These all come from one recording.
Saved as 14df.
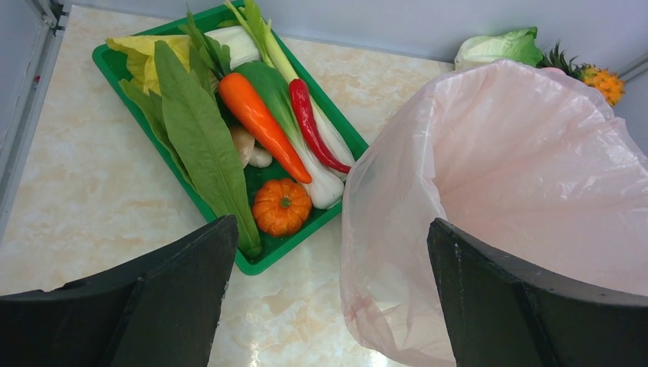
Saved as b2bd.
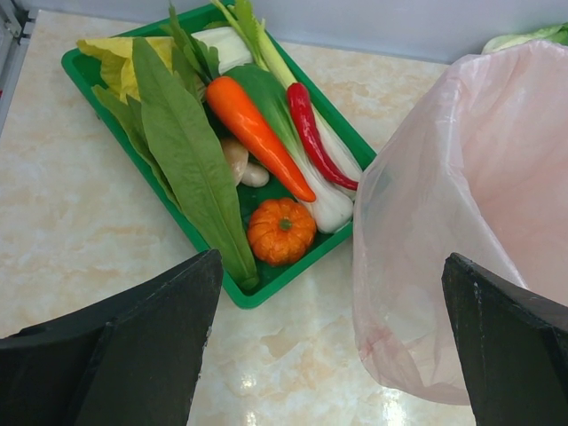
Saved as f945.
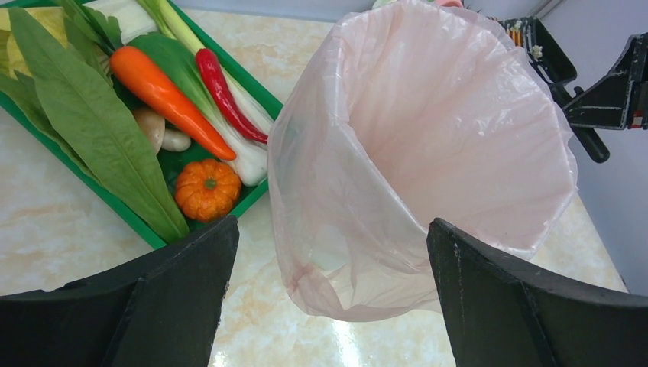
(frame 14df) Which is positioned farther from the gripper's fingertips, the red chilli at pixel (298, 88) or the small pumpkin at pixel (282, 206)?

The red chilli

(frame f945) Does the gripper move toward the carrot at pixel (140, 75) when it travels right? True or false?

False

